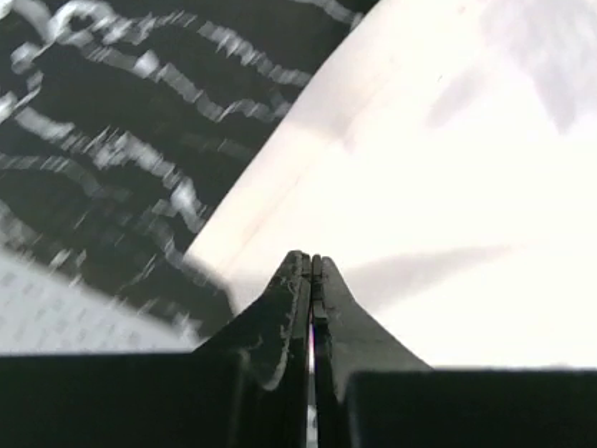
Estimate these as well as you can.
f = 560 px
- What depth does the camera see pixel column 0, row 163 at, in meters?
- The camera is 0.271 m from pixel column 0, row 163.
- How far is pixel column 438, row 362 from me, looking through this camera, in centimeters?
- Somewhere near 22.7 cm.
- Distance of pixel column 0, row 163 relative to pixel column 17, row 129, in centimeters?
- 2.9 cm or so.
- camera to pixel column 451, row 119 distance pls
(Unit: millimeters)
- I'd say 165 mm.
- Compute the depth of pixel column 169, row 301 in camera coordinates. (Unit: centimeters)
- The depth is 27.9 cm.
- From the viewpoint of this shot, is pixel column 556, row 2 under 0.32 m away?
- yes
